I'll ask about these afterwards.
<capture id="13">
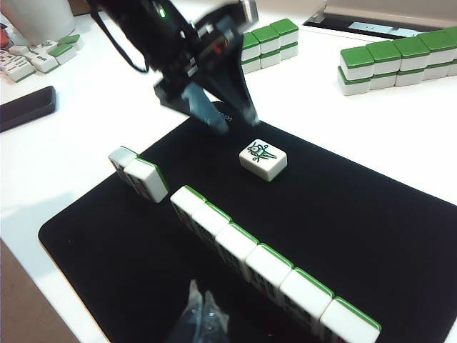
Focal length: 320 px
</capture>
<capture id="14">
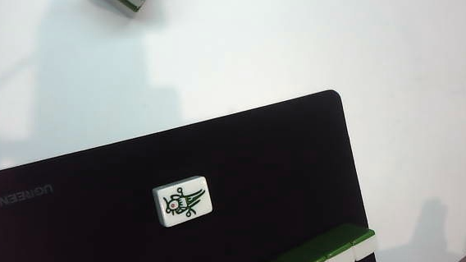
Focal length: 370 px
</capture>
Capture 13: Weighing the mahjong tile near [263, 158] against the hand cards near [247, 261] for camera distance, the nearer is the hand cards.
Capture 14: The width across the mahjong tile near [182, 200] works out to 46 mm.
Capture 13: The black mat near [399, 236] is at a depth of 287 mm.
